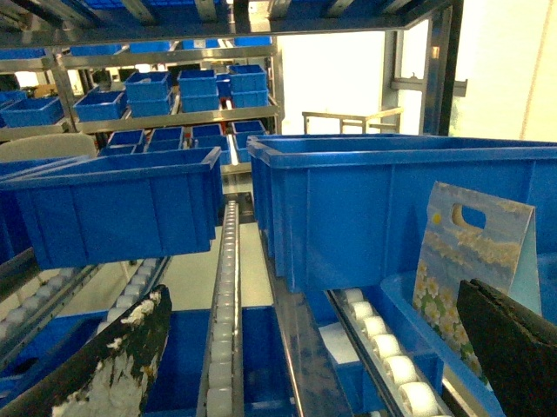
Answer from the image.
State whether the bag at (466,256) appears left or right of the gripper.
Right.
How far ahead of your fingertips is the bag at (466,256), counting only the way the gripper faces?
17.2cm.
